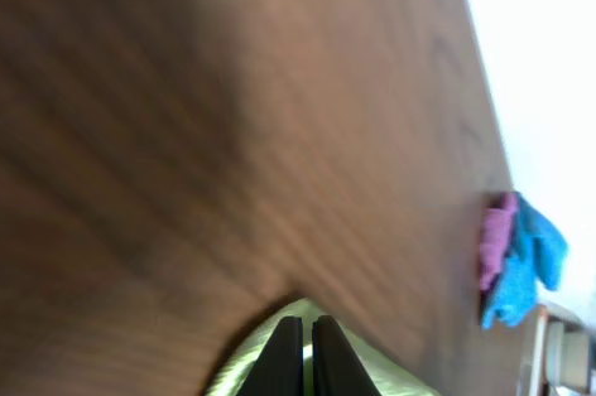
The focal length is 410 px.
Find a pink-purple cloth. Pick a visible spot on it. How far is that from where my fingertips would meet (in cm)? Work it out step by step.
Where the fingertips would meet: pixel (297, 335), depth ≈ 9.5 cm
Pink-purple cloth: pixel (498, 221), depth ≈ 49.1 cm
Ahead = object depth − fingertip depth = 49.1 − 9.5 = 39.6 cm
Right of the fingertips ≈ 23.7 cm
Down from the fingertips ≈ 0.3 cm
Distance = √(ahead² + right² + down²) = √(39.6² + 23.7² + 0.3²) = 46.2 cm
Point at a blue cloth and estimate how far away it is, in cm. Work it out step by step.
Position in the image: (538, 246)
Edges: (512, 326), (544, 217)
Span in the image = √((544 − 512)² + (326 − 217)²) = 114 px
Real span ≈ 14.9 cm
Distance = focal length × real span / span in the image = 410 × 14.9 / 114 = 53.6 cm
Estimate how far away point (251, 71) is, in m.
0.158
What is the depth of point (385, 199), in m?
0.265
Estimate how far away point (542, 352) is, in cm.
115.0
